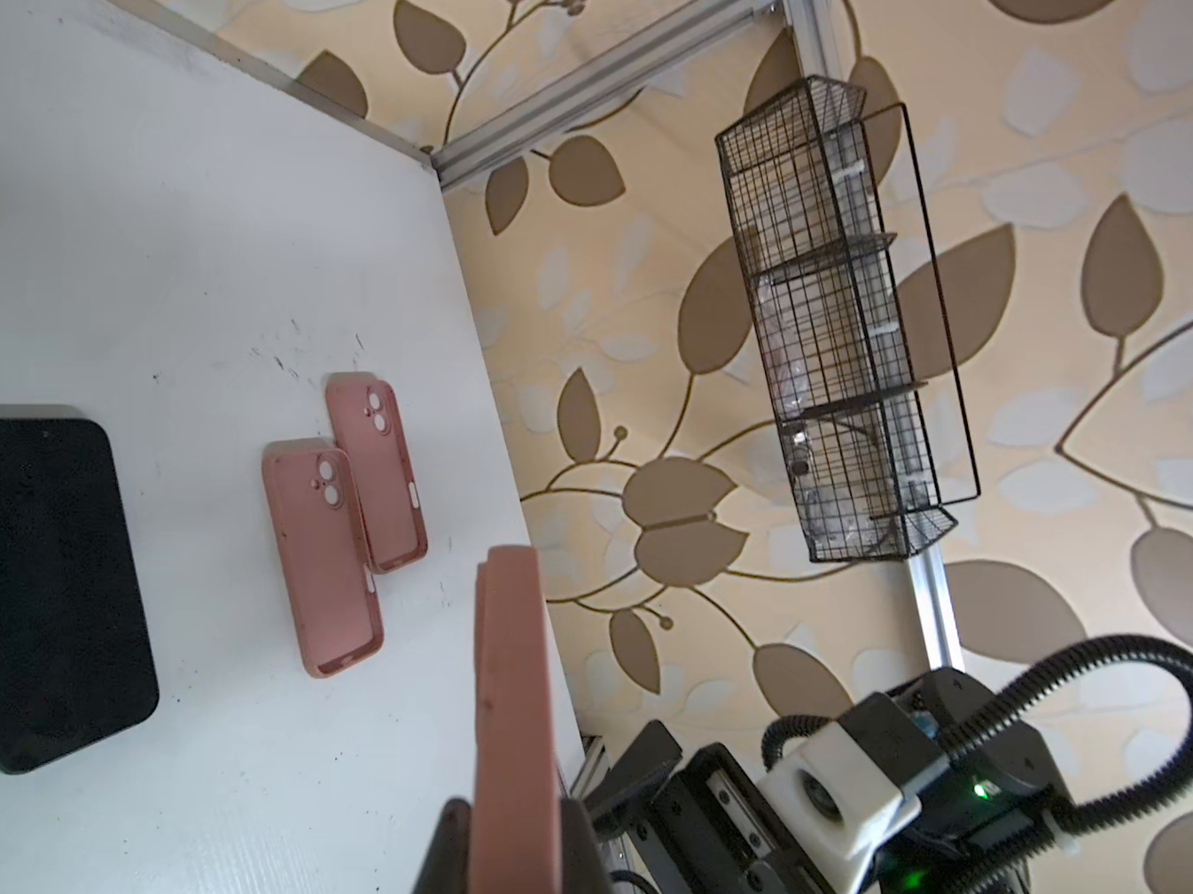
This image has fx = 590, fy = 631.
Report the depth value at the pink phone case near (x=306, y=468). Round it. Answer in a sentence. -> The range from the camera to the pink phone case near (x=306, y=468) is 17 inches.
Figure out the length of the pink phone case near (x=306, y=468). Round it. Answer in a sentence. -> Based on the photo, the length of the pink phone case near (x=306, y=468) is estimated at 6 inches.
